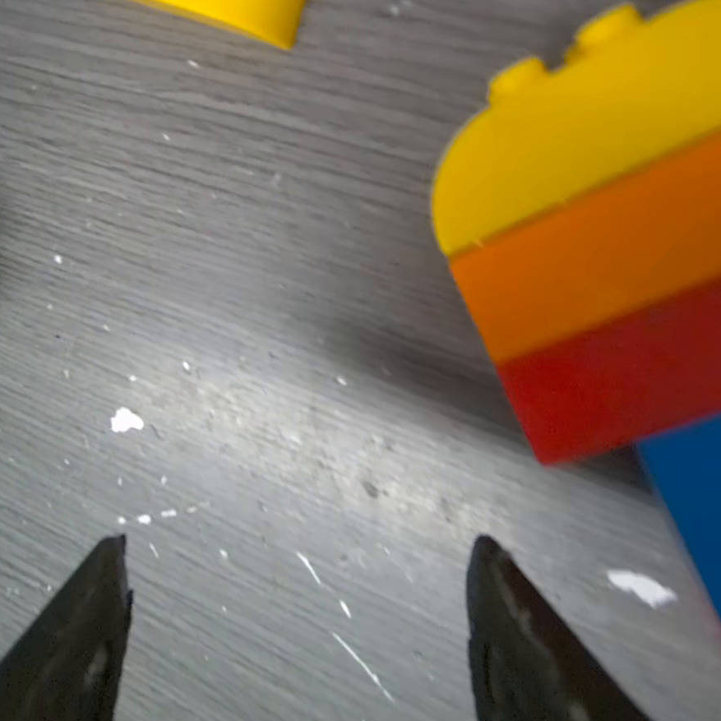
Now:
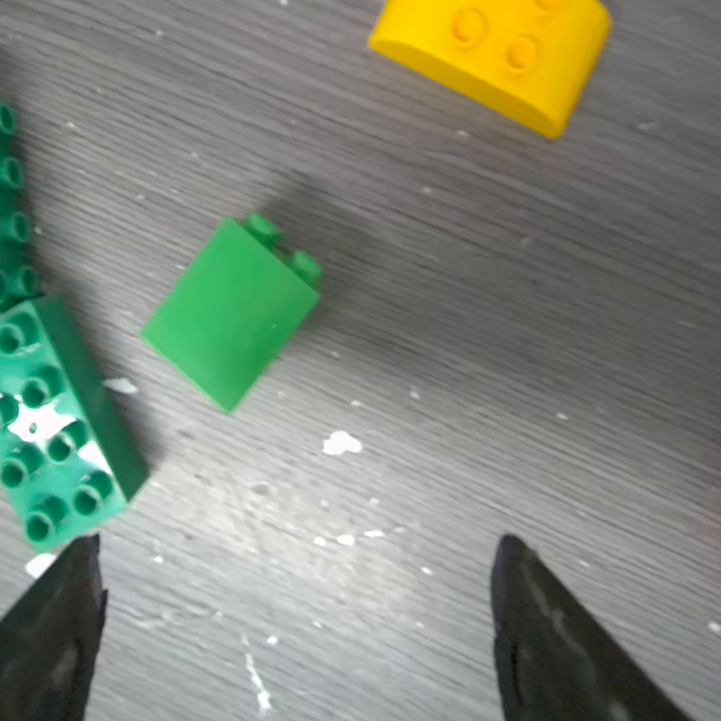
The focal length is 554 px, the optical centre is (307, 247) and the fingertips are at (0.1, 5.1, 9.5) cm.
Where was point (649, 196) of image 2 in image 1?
[411, 97]
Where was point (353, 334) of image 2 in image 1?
[119, 305]
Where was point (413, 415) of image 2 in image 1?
[189, 388]
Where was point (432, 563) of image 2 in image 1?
[227, 545]
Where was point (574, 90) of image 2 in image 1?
out of view
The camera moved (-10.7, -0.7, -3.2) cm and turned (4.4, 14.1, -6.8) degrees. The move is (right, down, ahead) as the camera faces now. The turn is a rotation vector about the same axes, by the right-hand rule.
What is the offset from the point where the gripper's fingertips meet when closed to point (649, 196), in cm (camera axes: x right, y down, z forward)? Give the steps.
In image 1: (411, 97)
Lens distortion: small
Without the rotation = (411, 97) rotated by (-4.4, -14.1, 6.8) degrees = (287, 149)
Shift in x = 287 − 649 = -362 px
Pixels from centre = 287 − 307 = -20 px
Depth = (focal length × move right − pixels from centre × move ahead) ÷ shift = (554 × (-10.7) − (-20) × (-3.2)) ÷ (-362) = (-5927.8 − 64) ÷ (-362) = -5991.8 ÷ (-362) = 16.6 cm
Right of the camera = (x − centre x) × depth ÷ focal length = (649 − 307) × 16.6 ÷ 554 = 10.2 cm
Down from the camera = (y − centre y) × depth ÷ focal length = (196 − 247) × 16.6 ÷ 554 = -1.5 cm
Offset = (right, down, depth) − fingertips = (10.2, -1.5, 16.6) − (0.1, 5.1, 9.5) = (10.1, -6.6, 7.1) cm
Between the fingers? no
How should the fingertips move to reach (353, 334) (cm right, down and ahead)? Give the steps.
In image 1: (119, 305)
Lens distortion: small
Without the rotation = (119, 305) rotated by (-4.4, -14.1, 6.8) degrees = (-63, 324)
Shift in x = -63 − 353 = -416 px
Pixels from centre = -63 − 307 = -370 px
Depth = (focal length × move right − pixels from centre × move ahead) ÷ shift = (554 × (-10.7) − (-370) × (-3.2)) ÷ (-416) = (-5927.8 − 1184) ÷ (-416) = -7111.8 ÷ (-416) = 17.1 cm
Right of the camera ≈ 1.4 cm
Down from the camera ≈ 2.5 cm
Offset = (right, down, depth) − fingertips = (1.4, 2.5, 17.1) − (0.1, 5.1, 9.5) = (1.3, -2.6, 7.6) cm
Between the fingers? no
